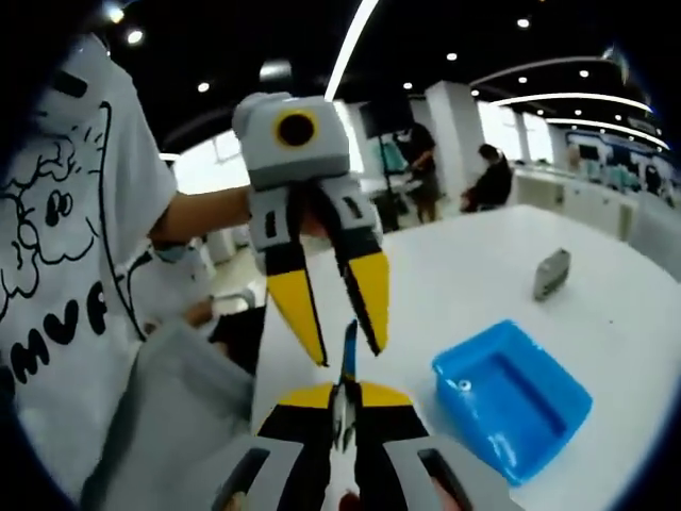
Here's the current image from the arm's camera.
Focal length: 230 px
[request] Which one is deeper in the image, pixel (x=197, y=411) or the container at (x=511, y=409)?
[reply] Pixel (x=197, y=411)
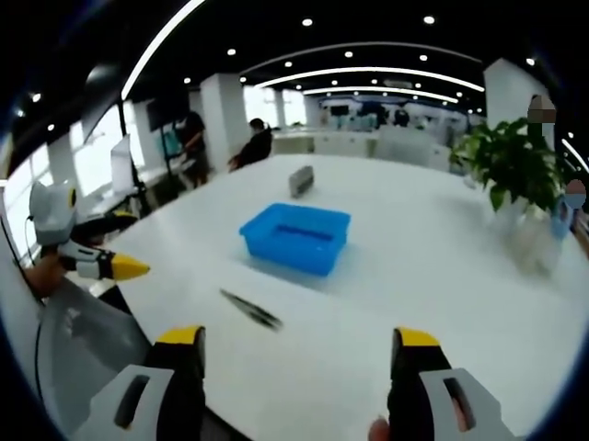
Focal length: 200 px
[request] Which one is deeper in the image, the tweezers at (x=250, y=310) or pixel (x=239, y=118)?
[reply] Pixel (x=239, y=118)
